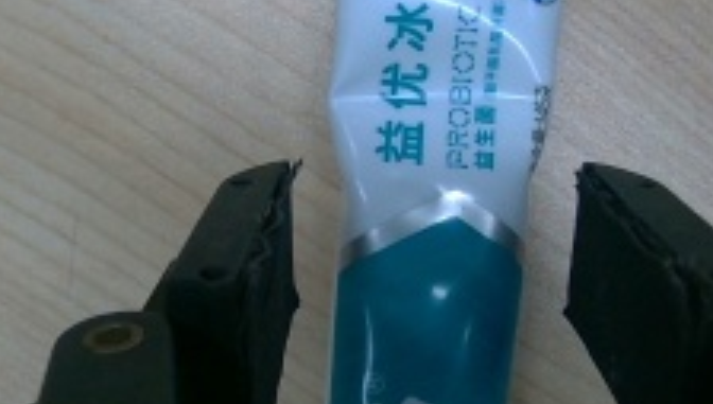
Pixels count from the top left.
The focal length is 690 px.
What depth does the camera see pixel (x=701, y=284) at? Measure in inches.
Approximately 2.7 inches.
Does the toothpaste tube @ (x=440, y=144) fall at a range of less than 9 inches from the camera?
Yes.
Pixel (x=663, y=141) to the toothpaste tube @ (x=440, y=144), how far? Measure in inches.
Somewhere around 1.9 inches.
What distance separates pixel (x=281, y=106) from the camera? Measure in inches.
I'd estimate 5.3 inches.
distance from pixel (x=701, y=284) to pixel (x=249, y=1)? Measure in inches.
Roughly 3.8 inches in a straight line.
